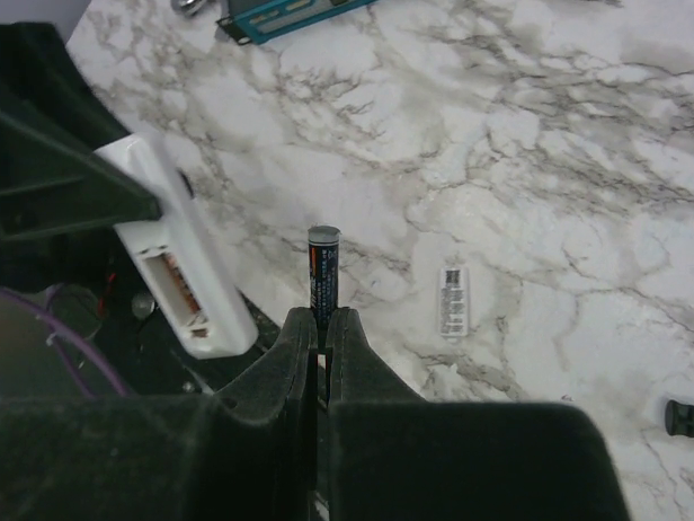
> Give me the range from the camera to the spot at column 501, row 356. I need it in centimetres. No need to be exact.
34 cm.
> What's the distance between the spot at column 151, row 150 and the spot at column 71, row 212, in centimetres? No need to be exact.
5 cm.
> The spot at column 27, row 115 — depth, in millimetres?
202 mm.
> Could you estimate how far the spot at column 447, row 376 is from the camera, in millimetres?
354 mm.
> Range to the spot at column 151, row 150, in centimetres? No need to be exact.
21 cm.
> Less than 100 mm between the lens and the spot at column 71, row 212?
No.
